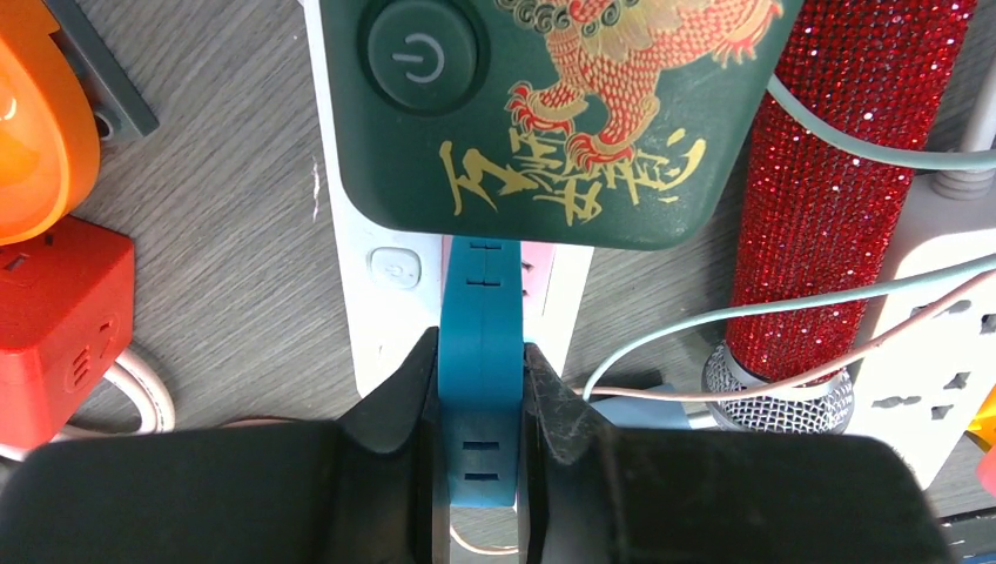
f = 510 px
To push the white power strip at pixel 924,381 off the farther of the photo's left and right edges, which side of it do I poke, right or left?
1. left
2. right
2
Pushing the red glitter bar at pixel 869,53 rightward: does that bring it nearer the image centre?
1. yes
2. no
2
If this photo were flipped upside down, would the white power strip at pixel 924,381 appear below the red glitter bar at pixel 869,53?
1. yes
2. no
2
